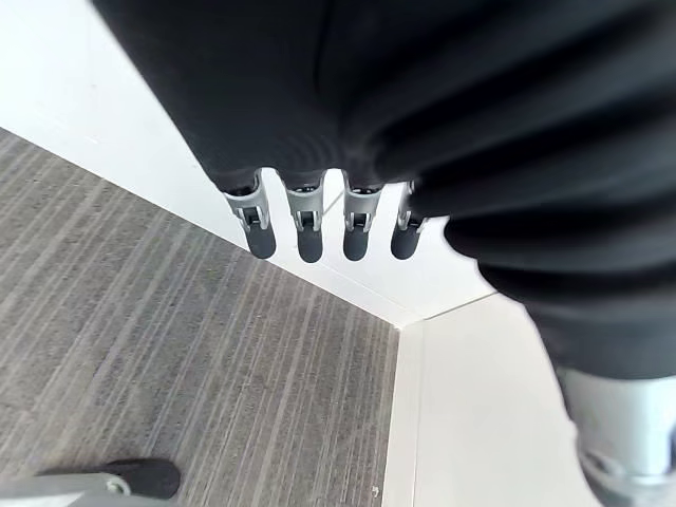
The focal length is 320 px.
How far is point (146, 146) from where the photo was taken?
0.56 m

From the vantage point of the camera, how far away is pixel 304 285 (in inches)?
29.78

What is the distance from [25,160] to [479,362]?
35.16 inches

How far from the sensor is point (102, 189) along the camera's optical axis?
0.59 metres

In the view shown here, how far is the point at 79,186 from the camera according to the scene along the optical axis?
573mm

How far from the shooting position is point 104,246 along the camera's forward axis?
55.5 centimetres

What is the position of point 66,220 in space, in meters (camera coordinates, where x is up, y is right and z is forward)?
(0.071, -0.469, 0.537)

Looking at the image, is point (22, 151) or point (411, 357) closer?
point (22, 151)

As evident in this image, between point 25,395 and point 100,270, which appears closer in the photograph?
point 25,395

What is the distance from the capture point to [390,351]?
0.82m

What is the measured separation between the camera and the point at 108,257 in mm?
553

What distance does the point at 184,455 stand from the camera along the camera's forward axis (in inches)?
19.86

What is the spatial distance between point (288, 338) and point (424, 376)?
318mm

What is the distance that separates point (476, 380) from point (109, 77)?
2.668ft

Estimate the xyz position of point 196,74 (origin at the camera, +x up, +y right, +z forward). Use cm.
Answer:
(3.2, -2.5, 5.5)

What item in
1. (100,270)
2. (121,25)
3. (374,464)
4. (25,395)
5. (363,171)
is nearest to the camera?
(121,25)

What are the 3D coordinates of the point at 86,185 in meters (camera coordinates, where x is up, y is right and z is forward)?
(0.140, -0.469, 0.580)

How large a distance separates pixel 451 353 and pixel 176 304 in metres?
0.56

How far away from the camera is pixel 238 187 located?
0.361 feet

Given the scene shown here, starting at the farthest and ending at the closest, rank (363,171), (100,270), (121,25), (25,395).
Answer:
(100,270) > (25,395) > (363,171) > (121,25)

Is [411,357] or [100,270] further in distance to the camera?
[411,357]

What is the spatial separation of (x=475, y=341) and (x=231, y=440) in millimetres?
501
